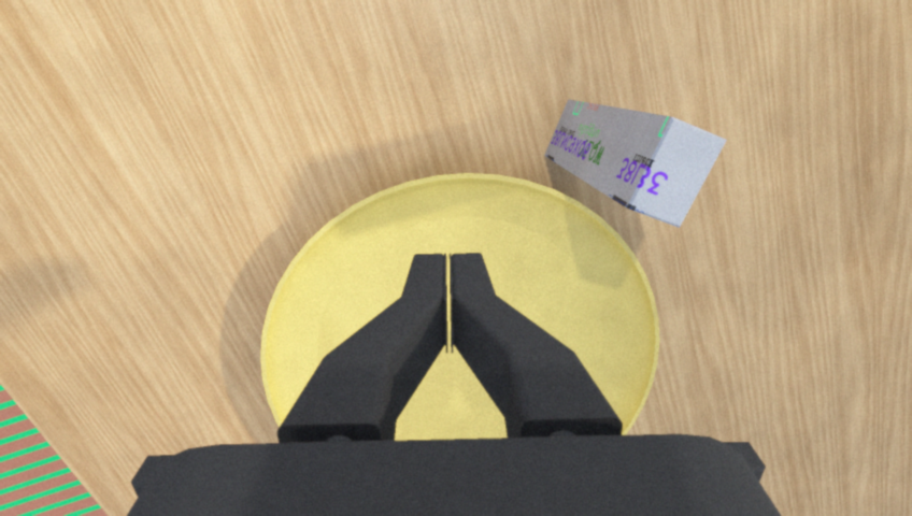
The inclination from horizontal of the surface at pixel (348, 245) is 24°.
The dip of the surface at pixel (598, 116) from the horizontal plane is 90°.
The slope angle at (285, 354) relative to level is 32°.
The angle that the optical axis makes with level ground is 69°.
